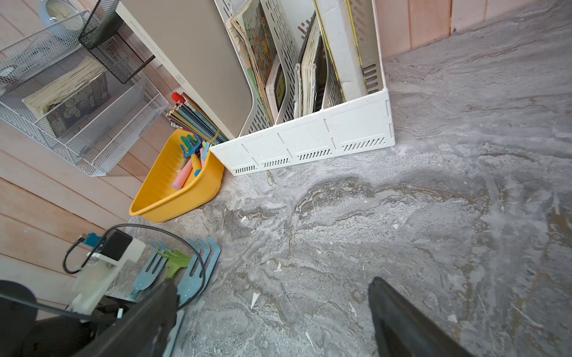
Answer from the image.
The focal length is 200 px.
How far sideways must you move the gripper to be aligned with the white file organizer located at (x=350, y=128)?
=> 11.2 cm to the right
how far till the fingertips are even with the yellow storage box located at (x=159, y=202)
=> 29.8 cm
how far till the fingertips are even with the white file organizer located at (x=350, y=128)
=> 23.6 cm
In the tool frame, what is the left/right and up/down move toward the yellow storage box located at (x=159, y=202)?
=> 25.1 cm to the left, then 15.3 cm down
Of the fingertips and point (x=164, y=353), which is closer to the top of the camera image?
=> the fingertips
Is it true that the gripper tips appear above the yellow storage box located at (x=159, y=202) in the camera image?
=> no
